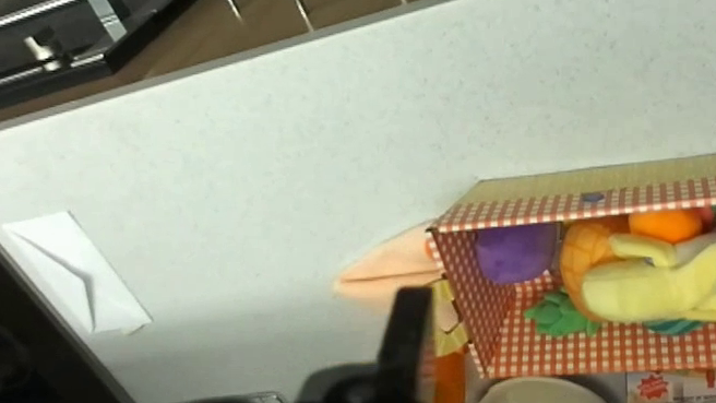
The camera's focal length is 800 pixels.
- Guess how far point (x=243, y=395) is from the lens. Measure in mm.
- 1015 mm.
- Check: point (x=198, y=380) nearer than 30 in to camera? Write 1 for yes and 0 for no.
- 0
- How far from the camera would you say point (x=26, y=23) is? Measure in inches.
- 43.1 in.
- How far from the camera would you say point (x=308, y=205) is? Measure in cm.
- 81.2 cm.
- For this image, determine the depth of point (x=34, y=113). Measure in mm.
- 872 mm.
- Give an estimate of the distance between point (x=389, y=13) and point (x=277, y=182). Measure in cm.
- 21.4 cm.
